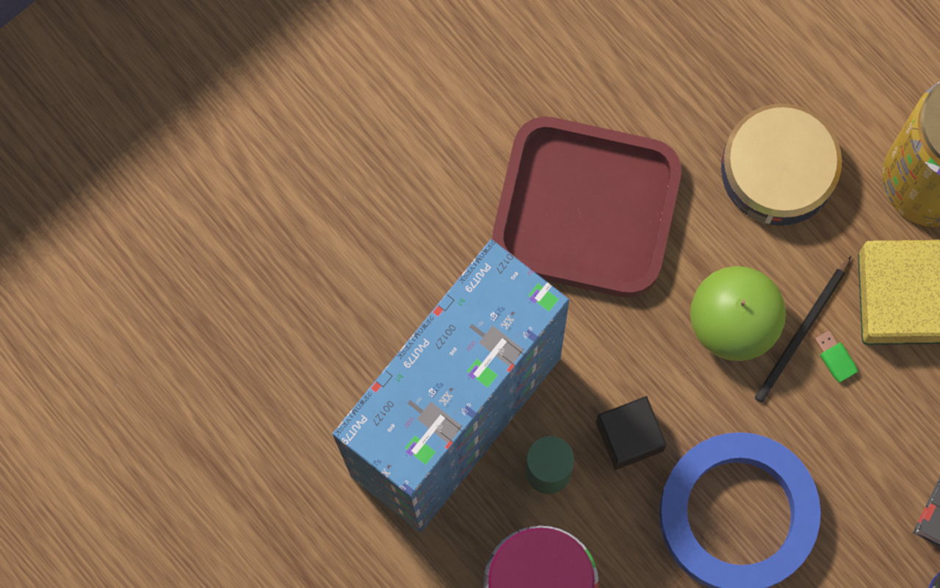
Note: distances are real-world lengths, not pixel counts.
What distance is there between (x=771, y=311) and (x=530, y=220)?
0.634 ft

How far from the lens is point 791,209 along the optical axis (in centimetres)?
173.0

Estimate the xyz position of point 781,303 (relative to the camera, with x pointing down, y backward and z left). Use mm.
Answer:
(7, -1704, -220)

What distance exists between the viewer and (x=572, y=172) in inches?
69.72

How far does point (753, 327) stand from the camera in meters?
1.689

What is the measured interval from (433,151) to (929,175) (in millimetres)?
366

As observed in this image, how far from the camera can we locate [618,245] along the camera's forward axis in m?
1.759

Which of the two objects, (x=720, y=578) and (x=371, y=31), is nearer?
(x=720, y=578)

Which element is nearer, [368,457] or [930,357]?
[368,457]

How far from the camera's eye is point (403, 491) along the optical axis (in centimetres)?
152.0

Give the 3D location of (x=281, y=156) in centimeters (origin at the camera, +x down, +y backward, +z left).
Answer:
(-10.2, -177.9, 13.9)

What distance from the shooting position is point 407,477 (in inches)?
59.77

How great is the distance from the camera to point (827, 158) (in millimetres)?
1738

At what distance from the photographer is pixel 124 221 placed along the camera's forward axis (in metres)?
1.769

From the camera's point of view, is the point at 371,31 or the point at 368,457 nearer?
the point at 368,457

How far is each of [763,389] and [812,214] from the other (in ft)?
0.440

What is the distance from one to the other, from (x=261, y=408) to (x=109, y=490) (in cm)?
12.4
